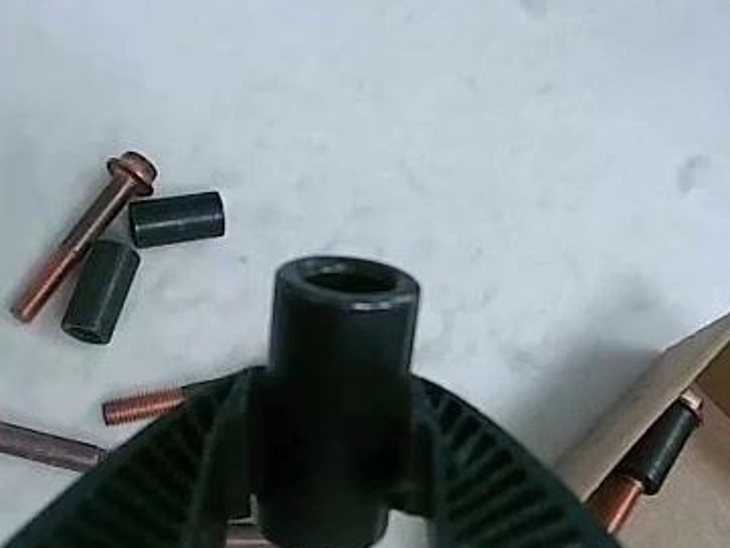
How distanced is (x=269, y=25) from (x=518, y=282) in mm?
156

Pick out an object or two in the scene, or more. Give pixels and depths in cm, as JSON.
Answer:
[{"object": "black sleeve", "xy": [344, 342], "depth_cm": 12.1}]

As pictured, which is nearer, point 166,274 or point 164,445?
point 164,445

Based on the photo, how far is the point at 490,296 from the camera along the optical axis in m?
0.372

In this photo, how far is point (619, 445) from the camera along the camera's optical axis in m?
0.304

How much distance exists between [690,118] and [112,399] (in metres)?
0.292

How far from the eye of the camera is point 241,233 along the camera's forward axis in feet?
1.172

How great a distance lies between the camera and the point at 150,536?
0.097 m

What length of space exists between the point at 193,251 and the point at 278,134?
0.065 meters

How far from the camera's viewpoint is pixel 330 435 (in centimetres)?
12.4

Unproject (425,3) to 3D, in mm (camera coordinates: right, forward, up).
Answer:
(28, 424, 127)

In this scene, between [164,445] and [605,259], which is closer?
[164,445]

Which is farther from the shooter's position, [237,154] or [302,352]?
[237,154]

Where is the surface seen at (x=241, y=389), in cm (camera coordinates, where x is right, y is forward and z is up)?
(-1.7, 12.8, -1.6)

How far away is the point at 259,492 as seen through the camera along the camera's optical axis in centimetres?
13.1

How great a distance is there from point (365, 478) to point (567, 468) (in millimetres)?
219

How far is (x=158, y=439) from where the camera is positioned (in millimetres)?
115

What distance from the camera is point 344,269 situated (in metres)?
0.135
